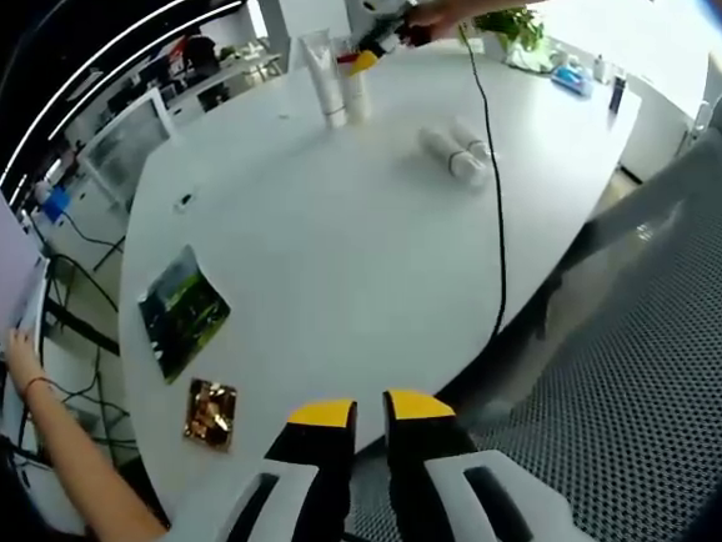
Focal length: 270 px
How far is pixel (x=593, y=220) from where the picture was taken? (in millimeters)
Roughly 236mm from the viewpoint.

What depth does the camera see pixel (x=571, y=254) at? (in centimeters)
I'd estimate 21.8cm.

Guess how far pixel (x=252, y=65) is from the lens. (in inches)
67.4in, roughly.

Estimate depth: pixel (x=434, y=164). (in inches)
Close to 12.5in.

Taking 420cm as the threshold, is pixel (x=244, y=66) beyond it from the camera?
no

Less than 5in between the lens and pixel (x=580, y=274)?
no

